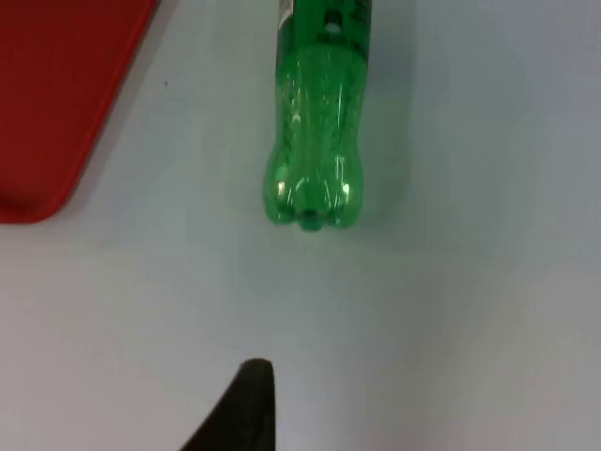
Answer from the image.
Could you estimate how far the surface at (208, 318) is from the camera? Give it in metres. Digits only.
0.369
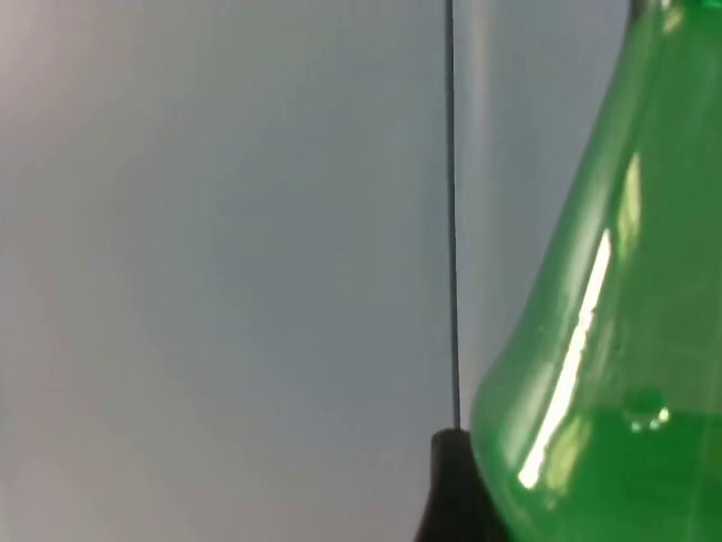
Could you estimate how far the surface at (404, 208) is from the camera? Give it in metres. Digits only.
0.315
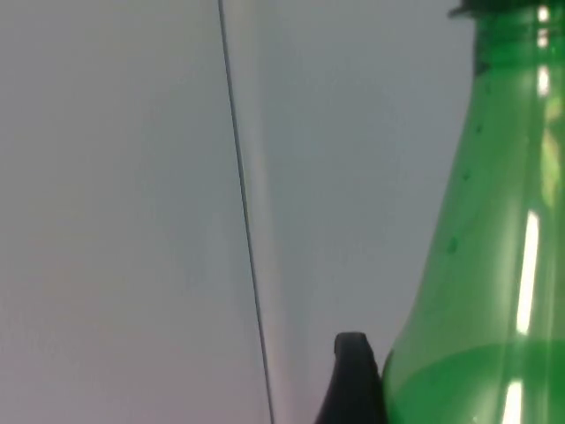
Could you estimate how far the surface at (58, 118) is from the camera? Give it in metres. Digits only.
0.327
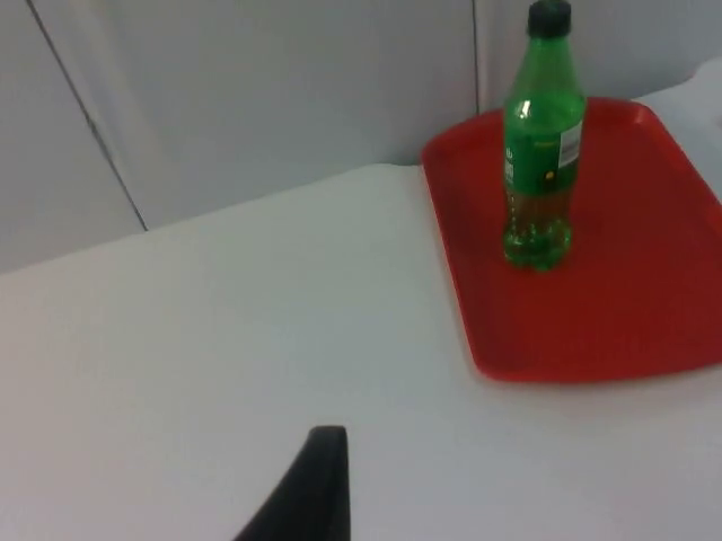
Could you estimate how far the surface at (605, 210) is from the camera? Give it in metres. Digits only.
0.679
